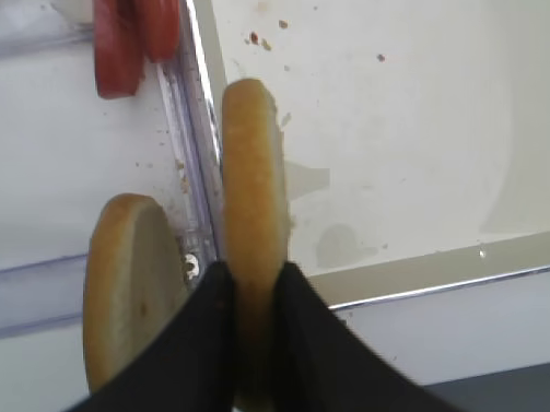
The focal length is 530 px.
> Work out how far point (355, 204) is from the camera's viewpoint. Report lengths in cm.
27.3
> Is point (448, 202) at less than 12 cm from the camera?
No.
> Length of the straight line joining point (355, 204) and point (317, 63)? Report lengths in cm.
7.3
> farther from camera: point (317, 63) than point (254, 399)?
Yes.
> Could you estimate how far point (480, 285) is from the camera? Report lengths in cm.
28.9
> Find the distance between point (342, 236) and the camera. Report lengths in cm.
27.6
